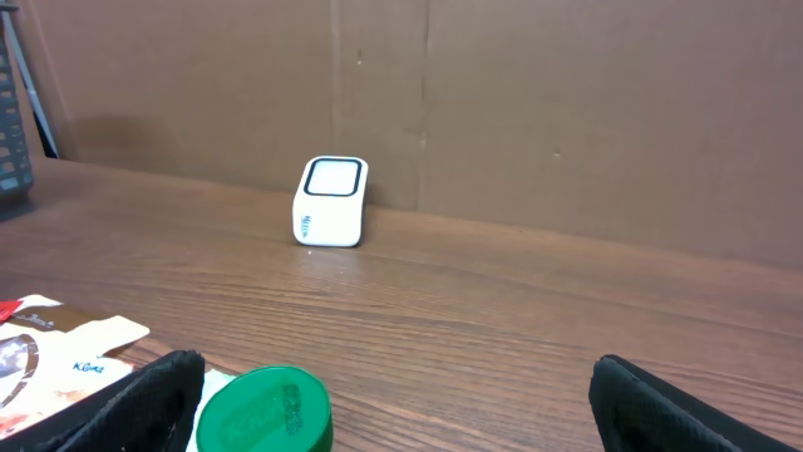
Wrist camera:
| left/right shift for the jar lid | 66mm left |
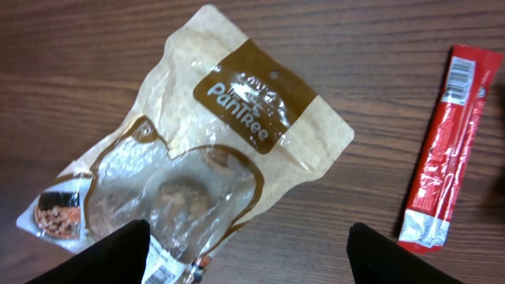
| left/right shift for the brown-and-cream packet | 14mm left |
